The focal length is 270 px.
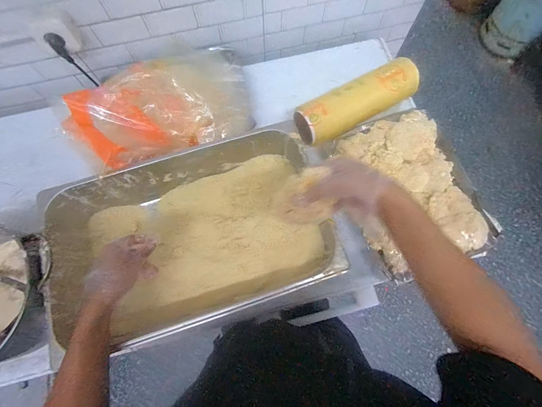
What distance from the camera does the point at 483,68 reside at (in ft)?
5.047

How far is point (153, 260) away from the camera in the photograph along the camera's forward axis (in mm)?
560

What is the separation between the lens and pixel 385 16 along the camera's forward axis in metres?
0.759

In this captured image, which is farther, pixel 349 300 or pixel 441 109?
pixel 441 109

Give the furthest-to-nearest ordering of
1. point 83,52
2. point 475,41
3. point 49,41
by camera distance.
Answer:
point 475,41, point 83,52, point 49,41

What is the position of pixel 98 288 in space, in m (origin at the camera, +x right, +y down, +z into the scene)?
(-0.258, 0.127, 0.409)

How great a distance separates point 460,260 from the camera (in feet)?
1.046

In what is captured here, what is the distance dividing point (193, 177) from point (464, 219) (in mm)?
571

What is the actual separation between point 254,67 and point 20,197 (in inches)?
27.15

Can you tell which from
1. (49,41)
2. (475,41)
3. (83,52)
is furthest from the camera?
(475,41)

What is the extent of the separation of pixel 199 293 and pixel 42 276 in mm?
255

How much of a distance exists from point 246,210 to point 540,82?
1635 mm

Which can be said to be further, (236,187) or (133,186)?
(236,187)

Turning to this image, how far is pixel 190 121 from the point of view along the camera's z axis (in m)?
0.610

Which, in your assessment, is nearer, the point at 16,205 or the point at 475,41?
the point at 16,205

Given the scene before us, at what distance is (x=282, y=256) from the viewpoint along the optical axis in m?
0.537

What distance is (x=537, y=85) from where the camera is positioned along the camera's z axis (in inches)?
52.32

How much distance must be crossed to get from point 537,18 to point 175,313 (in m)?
2.020

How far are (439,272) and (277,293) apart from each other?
0.236 m

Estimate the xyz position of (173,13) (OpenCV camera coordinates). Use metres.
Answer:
(-0.222, -0.433, 0.624)

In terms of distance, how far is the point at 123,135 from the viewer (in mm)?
562

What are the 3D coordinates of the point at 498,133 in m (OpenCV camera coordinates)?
(1.128, -0.344, 1.352)

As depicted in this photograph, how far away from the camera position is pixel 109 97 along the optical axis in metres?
0.536
